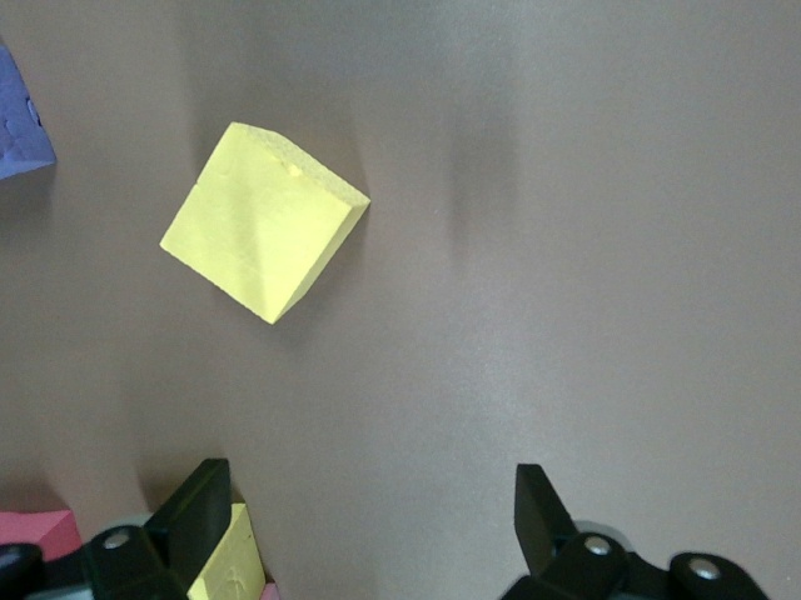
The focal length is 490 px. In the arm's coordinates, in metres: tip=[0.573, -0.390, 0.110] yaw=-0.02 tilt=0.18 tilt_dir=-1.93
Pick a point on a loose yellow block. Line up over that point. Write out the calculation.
Loose yellow block: at (263, 220)
Spot straight below the gripper: (398, 363)
Gap right in the image ≈ -0.050 m
Gap up in the image ≈ 0.086 m
Image right, in the arm's axes = (cos(yaw), sin(yaw)) = (cos(-0.02), sin(-0.02)) = (1.000, -0.020)
Image up, in the arm's axes = (-sin(yaw), cos(yaw)) = (0.020, 1.000)
Move = gap right * image right + gap up * image up = -0.050 * (1.000, -0.020) + 0.086 * (0.020, 1.000) = (-0.048, 0.087) m
New position = tip + move = (0.573, -0.390) + (-0.048, 0.087) = (0.525, -0.303) m
Distance to move = sqrt((-0.048)^2 + 0.087^2) = 0.099 m
Already lined up (within 0.02 m)? 0.099 >= 0.02, so no
